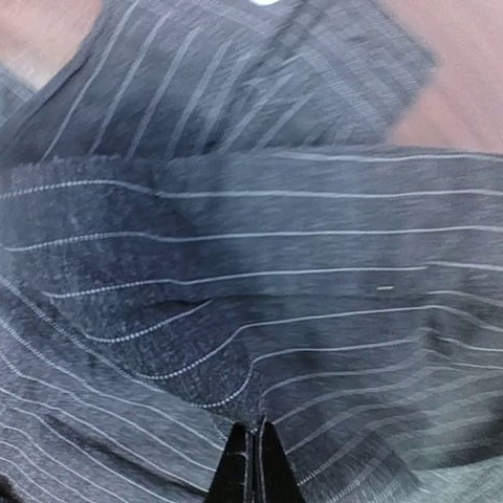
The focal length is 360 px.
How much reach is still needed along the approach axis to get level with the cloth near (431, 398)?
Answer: 35 millimetres
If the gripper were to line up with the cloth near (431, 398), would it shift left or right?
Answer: Right
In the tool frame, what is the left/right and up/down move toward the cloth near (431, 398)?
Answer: 81 millimetres right, 28 millimetres down
